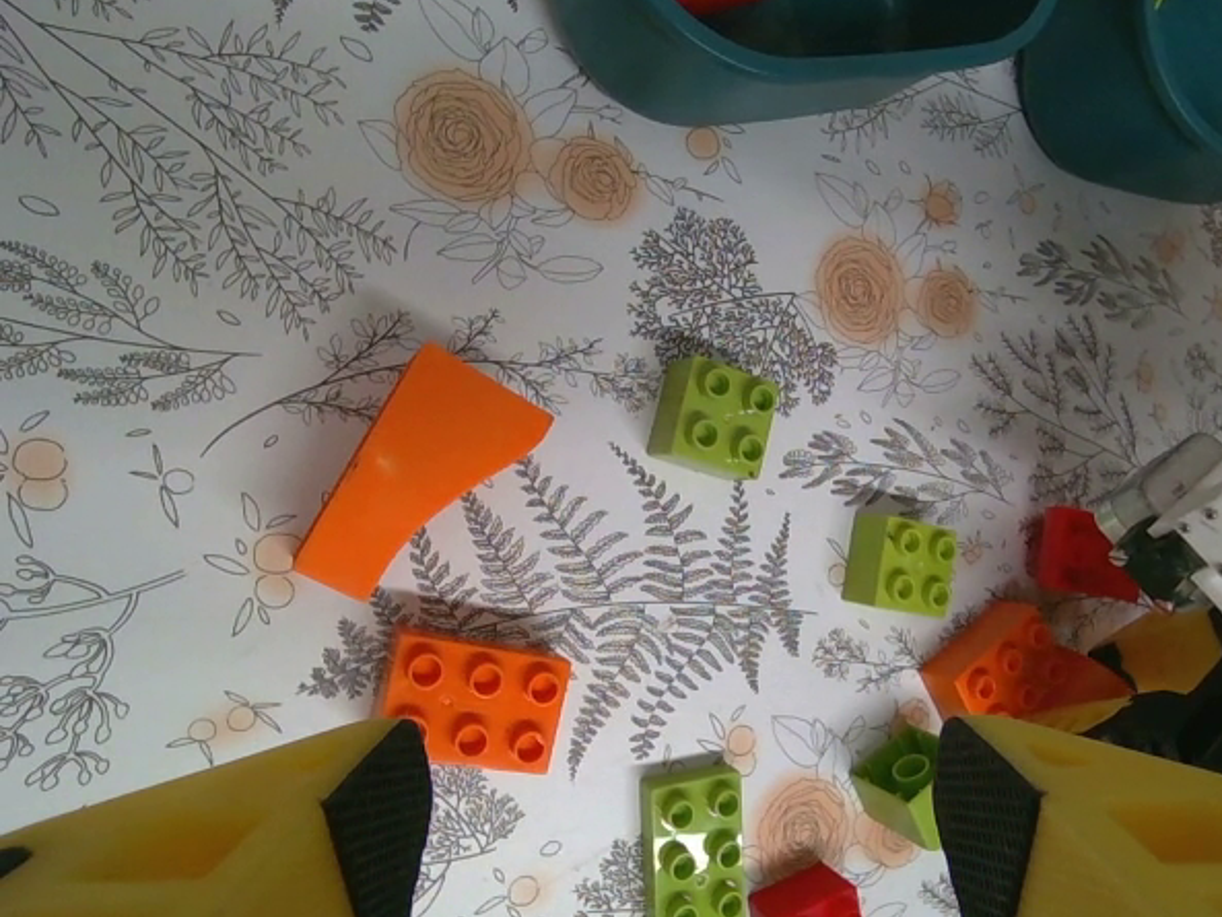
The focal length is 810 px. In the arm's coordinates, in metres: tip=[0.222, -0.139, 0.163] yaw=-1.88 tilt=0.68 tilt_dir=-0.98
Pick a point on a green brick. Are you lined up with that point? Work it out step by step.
Green brick: pixel (716, 409)
Where the gripper would land if lowered vertically: (442, 612)
Offset right in the picture ≈ 0.078 m
Offset up in the picture ≈ 0.058 m
Picture right, in the arm's axes = (cos(yaw), sin(yaw)) = (cos(-1.88), sin(-1.88)) = (-0.304, -0.953)
Picture up, in the arm's axes = (-sin(yaw), cos(yaw)) = (0.953, -0.304)
Move = offset right × picture right + offset up × picture up = 0.078 × (-0.304, -0.953) + 0.058 × (0.953, -0.304) = (0.032, -0.092) m
New position = tip + move = (0.222, -0.139) + (0.032, -0.092) = (0.254, -0.231) m
Length of the move = √(0.032² + (-0.092)²) = 0.097 m
Lined up (within 0.02 m)? 0.097 ≥ 0.02, so no
